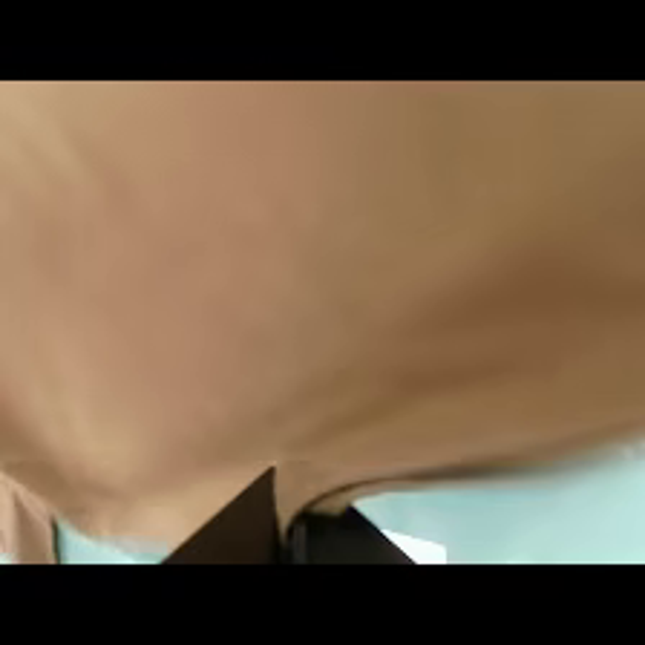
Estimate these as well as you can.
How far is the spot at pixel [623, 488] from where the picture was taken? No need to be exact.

~0.23 m.

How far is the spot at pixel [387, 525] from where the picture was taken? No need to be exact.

~0.30 m.

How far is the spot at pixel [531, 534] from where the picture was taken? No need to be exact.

~0.25 m.

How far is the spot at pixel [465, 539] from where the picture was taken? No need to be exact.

~0.27 m.

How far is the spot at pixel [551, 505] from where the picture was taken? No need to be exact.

~0.25 m.

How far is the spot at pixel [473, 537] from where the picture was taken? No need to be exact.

~0.27 m.

